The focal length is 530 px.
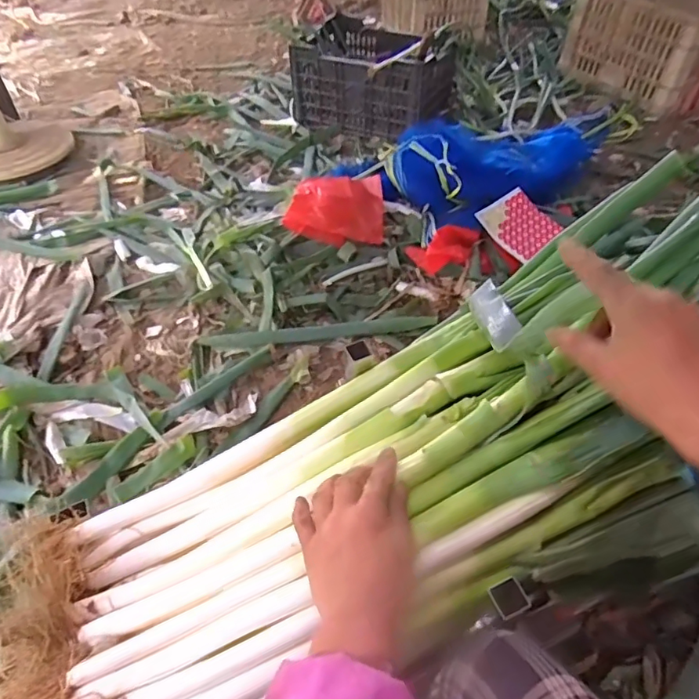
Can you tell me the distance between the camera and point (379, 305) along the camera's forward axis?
1.230 m

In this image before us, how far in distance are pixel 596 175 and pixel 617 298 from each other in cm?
142.1

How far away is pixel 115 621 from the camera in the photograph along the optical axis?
48.2 cm

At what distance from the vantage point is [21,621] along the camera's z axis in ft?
1.500

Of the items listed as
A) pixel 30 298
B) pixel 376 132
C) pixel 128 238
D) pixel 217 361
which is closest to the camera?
pixel 217 361

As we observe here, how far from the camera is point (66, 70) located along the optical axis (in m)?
2.164

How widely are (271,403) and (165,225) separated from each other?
2.151 ft

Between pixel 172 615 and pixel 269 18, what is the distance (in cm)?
272.7

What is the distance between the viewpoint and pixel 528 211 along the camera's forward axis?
133.8 cm

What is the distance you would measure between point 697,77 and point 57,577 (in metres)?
2.339

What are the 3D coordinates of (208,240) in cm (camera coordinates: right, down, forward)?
(-34.8, -26.9, 131.6)

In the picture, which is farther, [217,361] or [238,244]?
[238,244]

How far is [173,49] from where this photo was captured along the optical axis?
233.3 centimetres

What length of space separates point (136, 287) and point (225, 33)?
70.06 inches

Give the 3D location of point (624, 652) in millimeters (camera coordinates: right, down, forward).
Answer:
(398, 438, 768)

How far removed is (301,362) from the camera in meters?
1.107

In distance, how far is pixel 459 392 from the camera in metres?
0.527

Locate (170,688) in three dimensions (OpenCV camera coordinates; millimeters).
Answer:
(-149, 282, 443)

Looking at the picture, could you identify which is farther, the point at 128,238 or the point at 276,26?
the point at 276,26

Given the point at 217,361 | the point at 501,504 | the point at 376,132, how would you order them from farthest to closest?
the point at 376,132
the point at 217,361
the point at 501,504

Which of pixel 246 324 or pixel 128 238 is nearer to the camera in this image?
pixel 246 324

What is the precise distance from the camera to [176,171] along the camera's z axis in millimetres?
1590

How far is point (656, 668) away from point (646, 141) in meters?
1.499
